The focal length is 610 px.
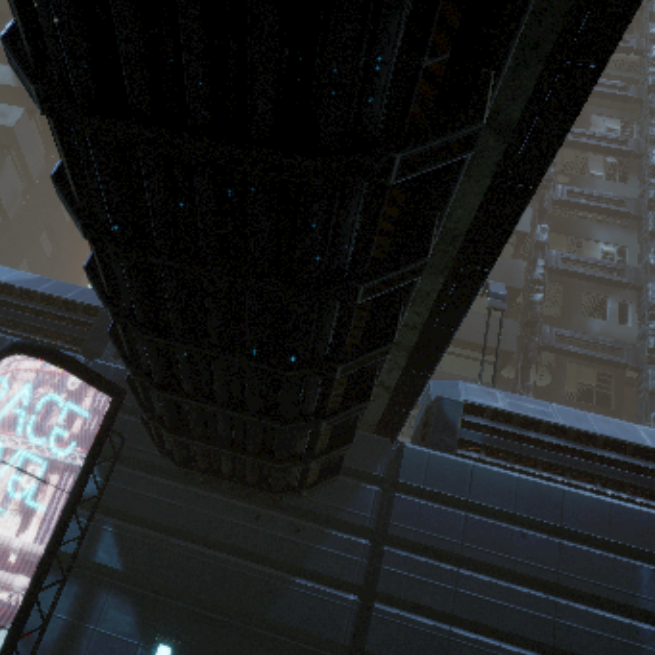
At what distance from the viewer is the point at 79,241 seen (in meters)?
41.4

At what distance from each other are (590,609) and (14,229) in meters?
33.2

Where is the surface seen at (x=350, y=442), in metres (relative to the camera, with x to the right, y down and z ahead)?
(0.27, 1.64, 8.69)

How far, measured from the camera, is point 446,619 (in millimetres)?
9676

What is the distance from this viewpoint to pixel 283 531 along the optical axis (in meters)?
9.98

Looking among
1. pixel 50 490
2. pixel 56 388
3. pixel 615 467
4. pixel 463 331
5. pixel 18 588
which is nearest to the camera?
pixel 18 588

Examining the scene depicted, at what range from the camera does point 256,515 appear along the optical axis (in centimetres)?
1006

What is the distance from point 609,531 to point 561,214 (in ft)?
84.7

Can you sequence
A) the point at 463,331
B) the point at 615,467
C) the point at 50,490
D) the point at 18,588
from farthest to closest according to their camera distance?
the point at 463,331, the point at 615,467, the point at 50,490, the point at 18,588

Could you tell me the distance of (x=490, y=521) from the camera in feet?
34.7

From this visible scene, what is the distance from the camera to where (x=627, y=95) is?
34.8 m

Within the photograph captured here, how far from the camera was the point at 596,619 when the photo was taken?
391 inches

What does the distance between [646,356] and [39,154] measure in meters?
31.6

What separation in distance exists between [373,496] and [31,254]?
32.0 metres

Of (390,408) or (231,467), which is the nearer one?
(231,467)

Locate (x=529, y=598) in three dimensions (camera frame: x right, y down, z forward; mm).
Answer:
(3074, 4271, 9960)

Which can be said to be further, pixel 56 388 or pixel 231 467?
pixel 56 388

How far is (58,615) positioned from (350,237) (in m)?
8.04

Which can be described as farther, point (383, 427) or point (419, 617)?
point (383, 427)

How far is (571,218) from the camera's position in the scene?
32524 millimetres

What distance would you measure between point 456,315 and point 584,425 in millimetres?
5683

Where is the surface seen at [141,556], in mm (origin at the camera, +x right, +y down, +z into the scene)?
(-3054, 3749, 9423)

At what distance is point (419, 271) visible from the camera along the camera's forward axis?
5478mm
